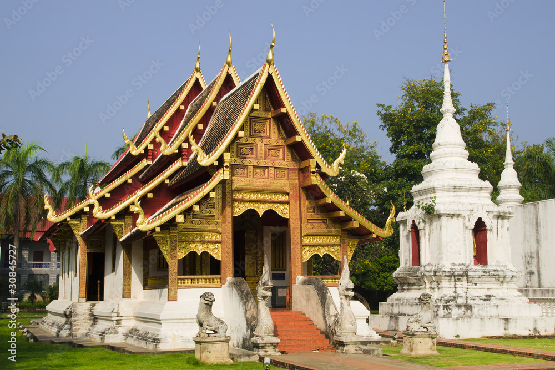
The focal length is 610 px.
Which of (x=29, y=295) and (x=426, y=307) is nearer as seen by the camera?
(x=426, y=307)

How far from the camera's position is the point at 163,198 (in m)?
15.6

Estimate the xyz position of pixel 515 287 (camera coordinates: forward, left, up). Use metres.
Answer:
(17.83, -6.98, -3.01)

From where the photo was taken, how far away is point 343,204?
1421 centimetres

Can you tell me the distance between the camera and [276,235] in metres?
16.3

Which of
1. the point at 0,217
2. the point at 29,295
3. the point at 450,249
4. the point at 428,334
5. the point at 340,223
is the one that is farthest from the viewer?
the point at 29,295

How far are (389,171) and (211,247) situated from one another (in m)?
22.0

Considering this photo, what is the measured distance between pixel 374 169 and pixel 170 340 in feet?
76.4

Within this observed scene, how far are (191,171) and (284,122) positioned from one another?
2.44 meters

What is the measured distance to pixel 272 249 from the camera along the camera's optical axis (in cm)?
1623

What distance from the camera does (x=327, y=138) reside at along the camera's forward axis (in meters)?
35.9

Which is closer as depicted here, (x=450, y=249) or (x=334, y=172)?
(x=334, y=172)

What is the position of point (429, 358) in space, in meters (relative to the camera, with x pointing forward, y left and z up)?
(11.88, -2.96, -3.38)

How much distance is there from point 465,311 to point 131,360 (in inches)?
374

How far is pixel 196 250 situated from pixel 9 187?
56.6ft

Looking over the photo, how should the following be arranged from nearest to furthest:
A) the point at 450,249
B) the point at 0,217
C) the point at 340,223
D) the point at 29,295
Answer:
the point at 340,223 < the point at 450,249 < the point at 0,217 < the point at 29,295

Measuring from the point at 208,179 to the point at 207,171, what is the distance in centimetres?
72

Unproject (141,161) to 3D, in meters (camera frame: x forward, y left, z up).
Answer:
(17.84, 3.98, 0.68)

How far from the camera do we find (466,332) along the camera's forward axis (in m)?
16.2

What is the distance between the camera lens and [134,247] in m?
15.4

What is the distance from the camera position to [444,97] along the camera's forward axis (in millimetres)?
19719

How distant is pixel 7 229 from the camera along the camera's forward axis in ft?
88.8

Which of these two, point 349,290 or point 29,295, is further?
point 29,295
